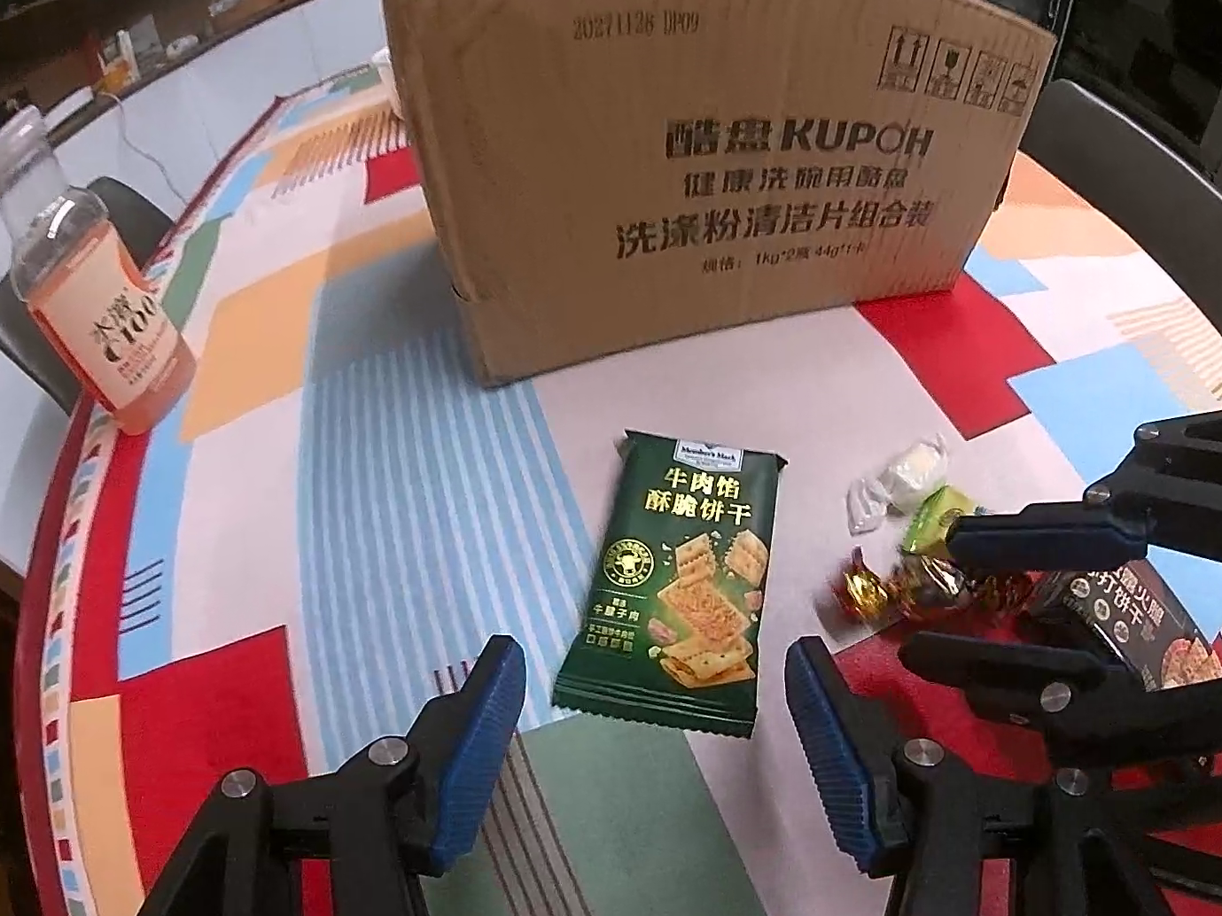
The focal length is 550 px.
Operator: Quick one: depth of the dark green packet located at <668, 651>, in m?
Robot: 0.138 m, roughly.
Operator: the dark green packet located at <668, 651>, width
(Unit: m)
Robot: Around 0.046 m, I'd say.
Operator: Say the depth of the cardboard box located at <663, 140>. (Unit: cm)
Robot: It's 12.8 cm away.
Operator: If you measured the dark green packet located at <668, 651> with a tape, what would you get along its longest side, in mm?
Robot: About 83 mm.
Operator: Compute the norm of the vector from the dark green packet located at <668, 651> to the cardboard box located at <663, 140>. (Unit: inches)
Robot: They're about 5.5 in apart.
